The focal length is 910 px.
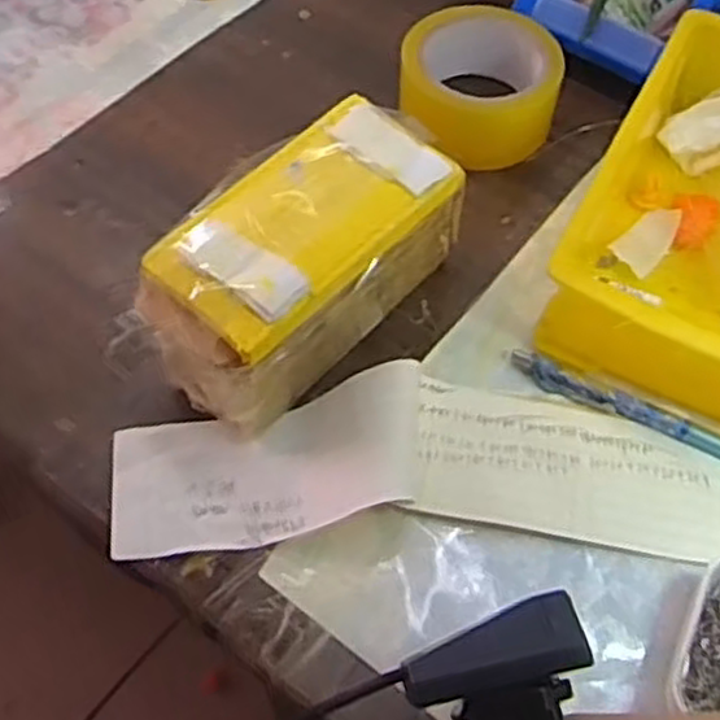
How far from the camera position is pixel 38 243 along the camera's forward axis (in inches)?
22.12

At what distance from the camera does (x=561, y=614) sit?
1.145 feet

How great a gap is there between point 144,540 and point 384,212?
0.20 metres

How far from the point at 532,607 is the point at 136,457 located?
216 mm

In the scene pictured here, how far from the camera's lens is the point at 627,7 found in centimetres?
60.2

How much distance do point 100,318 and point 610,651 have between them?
32.7cm

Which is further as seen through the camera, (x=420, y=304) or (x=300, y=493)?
(x=420, y=304)

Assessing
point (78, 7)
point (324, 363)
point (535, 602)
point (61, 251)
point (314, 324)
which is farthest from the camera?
point (78, 7)

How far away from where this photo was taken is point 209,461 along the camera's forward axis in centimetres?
46.4

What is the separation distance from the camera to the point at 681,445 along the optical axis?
0.46 metres

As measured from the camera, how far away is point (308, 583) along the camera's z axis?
432 millimetres

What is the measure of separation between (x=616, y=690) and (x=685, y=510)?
0.10 metres

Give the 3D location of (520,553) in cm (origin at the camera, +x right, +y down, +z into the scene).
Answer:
(7.7, 9.2, 43.8)

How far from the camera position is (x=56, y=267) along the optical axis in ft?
1.81

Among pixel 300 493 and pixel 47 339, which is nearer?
pixel 300 493

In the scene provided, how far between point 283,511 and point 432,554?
0.246 ft

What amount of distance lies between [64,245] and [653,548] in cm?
38.0

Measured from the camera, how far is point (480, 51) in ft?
1.95

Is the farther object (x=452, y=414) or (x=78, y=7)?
(x=78, y=7)

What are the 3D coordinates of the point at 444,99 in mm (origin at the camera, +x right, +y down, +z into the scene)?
(51, -159, 550)

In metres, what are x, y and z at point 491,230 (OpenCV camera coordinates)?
(0.079, -0.079, 0.548)

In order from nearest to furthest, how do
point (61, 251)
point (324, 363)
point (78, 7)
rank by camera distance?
point (324, 363)
point (61, 251)
point (78, 7)

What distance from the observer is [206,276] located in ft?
1.38
